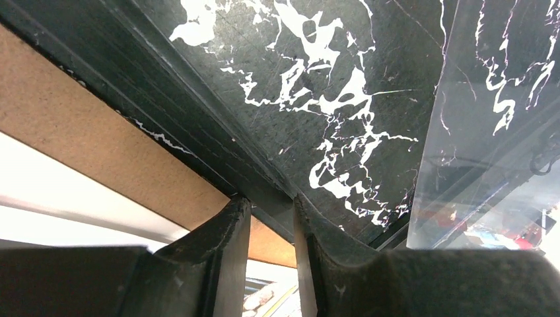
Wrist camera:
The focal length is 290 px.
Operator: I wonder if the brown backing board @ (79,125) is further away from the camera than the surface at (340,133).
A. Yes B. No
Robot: B. No
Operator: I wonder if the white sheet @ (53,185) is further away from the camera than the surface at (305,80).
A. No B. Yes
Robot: A. No
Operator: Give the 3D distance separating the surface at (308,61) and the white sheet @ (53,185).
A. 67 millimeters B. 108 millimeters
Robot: B. 108 millimeters
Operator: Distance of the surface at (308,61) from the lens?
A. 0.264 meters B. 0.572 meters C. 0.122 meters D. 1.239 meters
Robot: C. 0.122 meters
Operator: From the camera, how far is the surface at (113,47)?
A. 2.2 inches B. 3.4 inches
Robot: B. 3.4 inches
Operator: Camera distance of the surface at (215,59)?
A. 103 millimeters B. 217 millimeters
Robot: A. 103 millimeters
